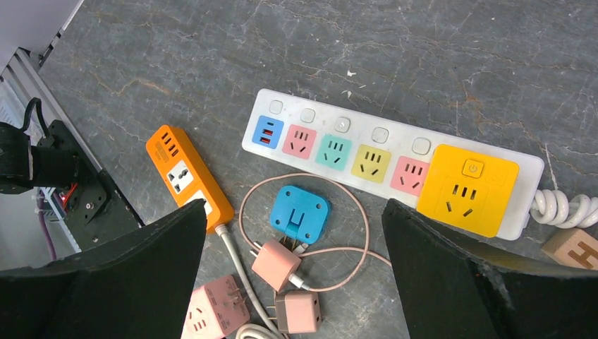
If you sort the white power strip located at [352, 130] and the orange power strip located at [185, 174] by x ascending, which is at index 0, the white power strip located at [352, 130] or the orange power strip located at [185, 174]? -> the orange power strip
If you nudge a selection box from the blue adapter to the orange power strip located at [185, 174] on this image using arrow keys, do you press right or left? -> left
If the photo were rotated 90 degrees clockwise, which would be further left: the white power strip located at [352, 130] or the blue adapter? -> the blue adapter
